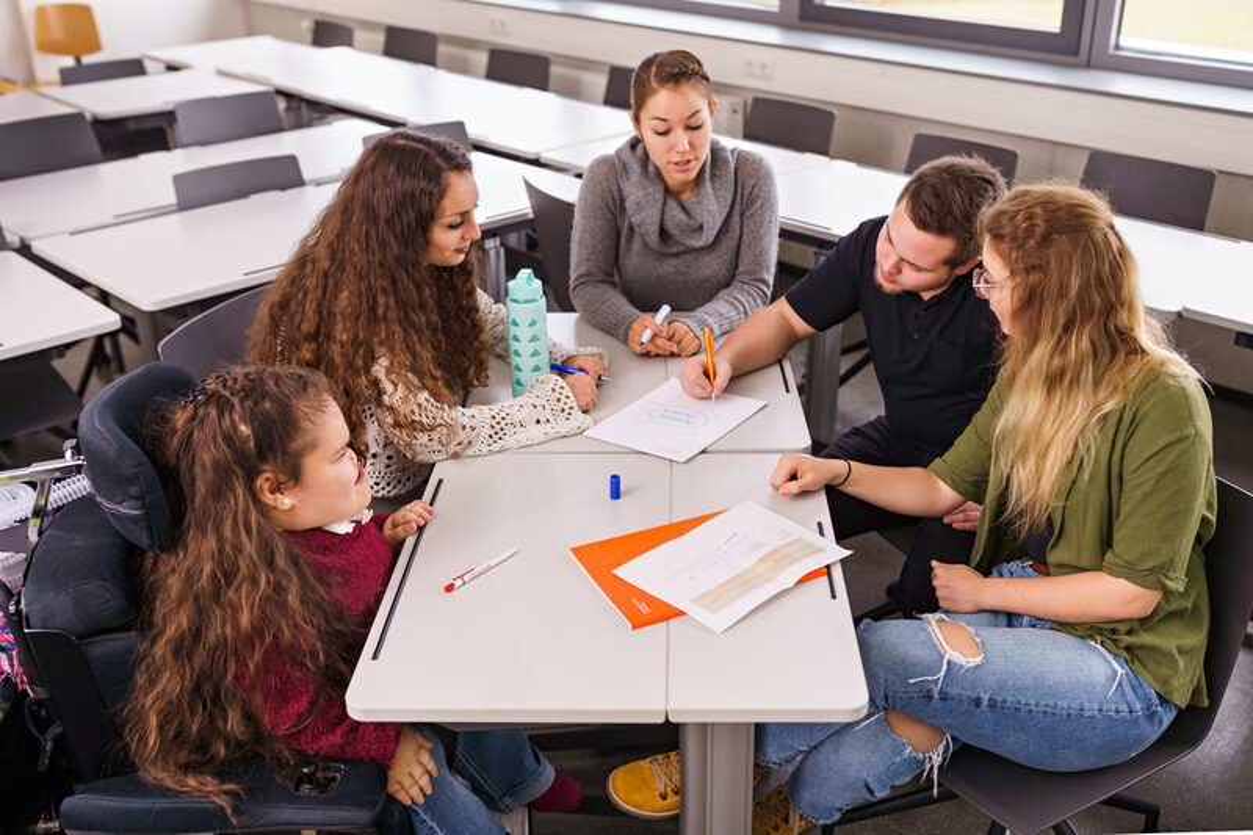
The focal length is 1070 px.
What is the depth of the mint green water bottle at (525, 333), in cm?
212.7
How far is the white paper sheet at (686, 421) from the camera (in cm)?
205.9
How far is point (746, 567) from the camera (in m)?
1.635
